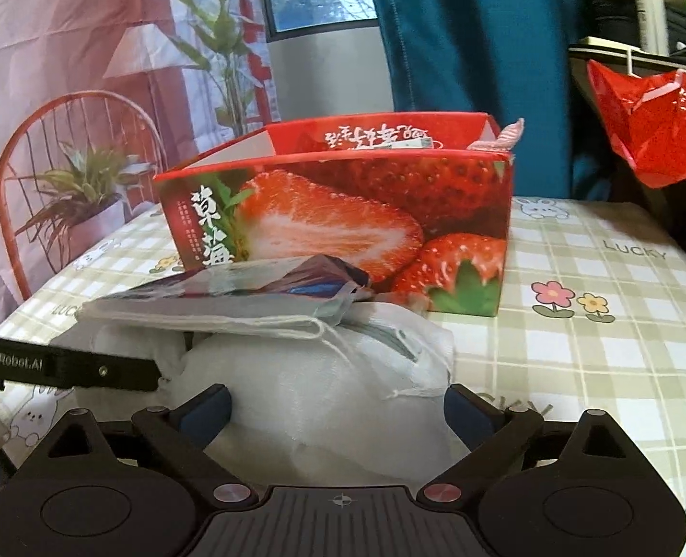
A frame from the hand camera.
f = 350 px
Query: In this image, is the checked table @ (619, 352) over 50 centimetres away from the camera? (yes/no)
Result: no
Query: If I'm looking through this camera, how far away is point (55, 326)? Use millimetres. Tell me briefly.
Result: The range from the camera to point (55, 326) is 340 millimetres.
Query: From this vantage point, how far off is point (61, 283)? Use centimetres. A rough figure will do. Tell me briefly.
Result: Measured from the camera, point (61, 283) is 44 centimetres away.
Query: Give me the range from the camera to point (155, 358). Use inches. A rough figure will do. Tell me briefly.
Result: Looking through the camera, point (155, 358) is about 6 inches away.
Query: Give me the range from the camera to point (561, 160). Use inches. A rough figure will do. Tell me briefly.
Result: The z-distance from the camera to point (561, 160) is 18 inches.
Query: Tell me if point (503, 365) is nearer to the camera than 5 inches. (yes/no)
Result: no
